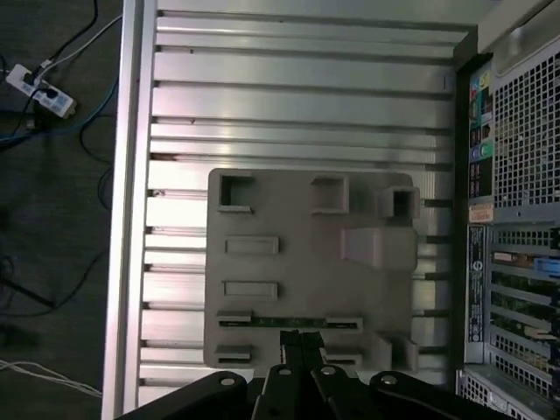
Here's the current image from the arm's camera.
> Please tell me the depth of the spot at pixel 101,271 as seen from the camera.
1.185 m
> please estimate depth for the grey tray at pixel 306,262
0.363 m
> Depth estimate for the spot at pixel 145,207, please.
0.371 m
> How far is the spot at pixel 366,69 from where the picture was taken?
0.381 m
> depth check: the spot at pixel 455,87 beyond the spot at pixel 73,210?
no
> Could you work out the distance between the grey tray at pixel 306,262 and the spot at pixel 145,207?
0.181 m
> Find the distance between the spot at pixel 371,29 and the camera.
0.382 m
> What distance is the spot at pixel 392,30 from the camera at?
0.383 m
